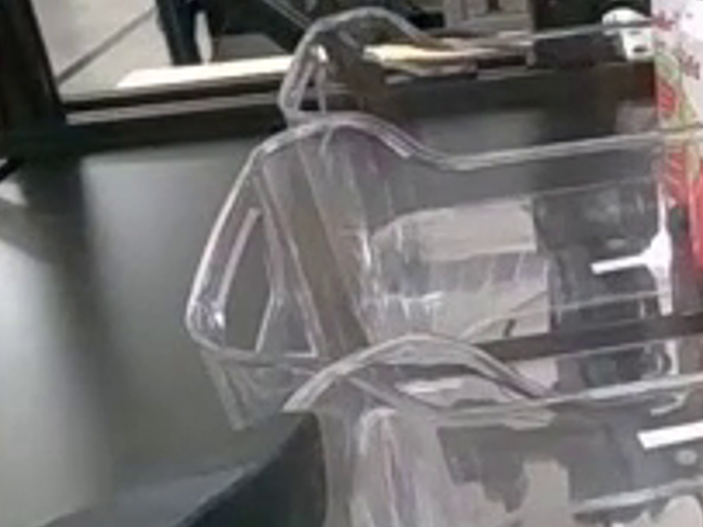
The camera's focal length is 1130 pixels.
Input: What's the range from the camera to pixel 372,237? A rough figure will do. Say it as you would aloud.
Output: Forty-six centimetres.
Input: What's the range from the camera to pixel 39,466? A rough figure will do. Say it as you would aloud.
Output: Forty-four centimetres.
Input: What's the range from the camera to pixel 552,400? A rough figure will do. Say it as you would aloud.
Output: Twenty-five centimetres.
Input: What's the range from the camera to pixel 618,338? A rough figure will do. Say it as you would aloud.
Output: Forty-three centimetres.
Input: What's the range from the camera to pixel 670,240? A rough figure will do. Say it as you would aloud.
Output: Forty-seven centimetres.
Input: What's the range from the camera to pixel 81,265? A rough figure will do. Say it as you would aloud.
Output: Sixty-two centimetres.
